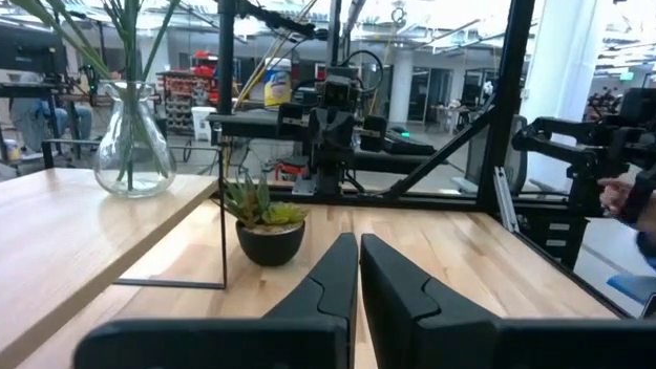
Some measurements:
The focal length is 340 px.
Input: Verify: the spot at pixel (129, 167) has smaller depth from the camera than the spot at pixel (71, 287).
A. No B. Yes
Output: A
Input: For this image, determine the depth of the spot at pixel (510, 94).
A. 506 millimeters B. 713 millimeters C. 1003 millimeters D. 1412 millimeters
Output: B
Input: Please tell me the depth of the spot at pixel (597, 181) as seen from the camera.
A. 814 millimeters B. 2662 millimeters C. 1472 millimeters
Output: A
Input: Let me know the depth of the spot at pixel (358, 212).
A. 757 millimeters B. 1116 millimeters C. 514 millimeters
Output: A
